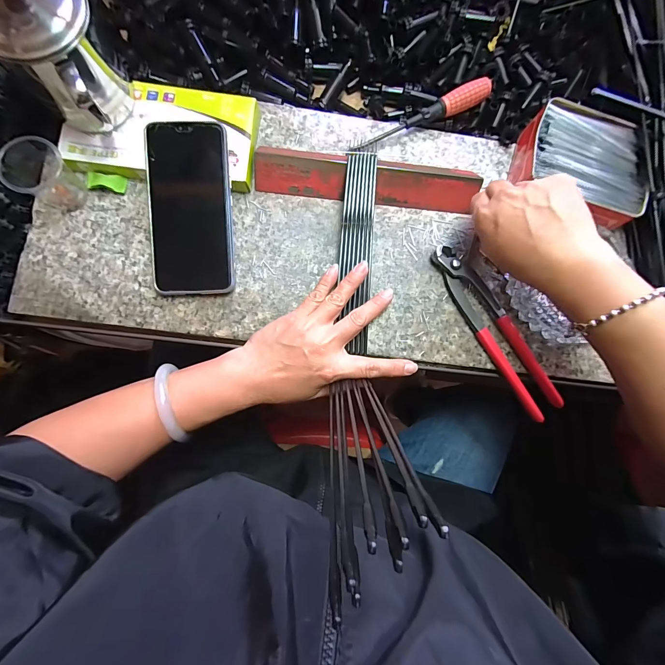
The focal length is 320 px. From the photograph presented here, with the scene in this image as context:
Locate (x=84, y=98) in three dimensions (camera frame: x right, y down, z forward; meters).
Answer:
(-0.191, -0.180, 0.246)

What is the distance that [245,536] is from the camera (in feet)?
0.729

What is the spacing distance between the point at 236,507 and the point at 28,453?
15.2cm

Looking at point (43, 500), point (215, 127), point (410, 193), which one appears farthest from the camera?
point (410, 193)

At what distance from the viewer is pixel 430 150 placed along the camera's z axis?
0.354m

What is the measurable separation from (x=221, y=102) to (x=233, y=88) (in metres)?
0.052

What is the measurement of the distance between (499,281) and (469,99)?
0.196 meters

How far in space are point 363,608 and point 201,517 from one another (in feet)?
0.424

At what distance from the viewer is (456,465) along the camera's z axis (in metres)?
0.448

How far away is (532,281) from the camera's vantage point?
0.861 feet

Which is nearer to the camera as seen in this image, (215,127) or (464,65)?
(215,127)

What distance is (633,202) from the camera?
0.313 metres

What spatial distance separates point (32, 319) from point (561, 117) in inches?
22.43

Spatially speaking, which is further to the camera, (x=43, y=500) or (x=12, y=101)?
(x=12, y=101)

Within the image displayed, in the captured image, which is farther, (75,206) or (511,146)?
(511,146)

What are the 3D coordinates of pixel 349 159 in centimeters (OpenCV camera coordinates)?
(1.6, -16.9, 31.2)

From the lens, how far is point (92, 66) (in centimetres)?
26.5

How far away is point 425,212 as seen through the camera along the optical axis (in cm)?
34.5

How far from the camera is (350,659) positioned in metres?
0.172

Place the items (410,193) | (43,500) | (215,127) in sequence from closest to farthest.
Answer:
(43,500)
(215,127)
(410,193)

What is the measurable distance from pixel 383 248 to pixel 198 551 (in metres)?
0.298

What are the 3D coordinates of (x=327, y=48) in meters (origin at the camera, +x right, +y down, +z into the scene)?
(-0.005, -0.312, 0.351)

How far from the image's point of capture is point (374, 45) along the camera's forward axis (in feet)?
1.167
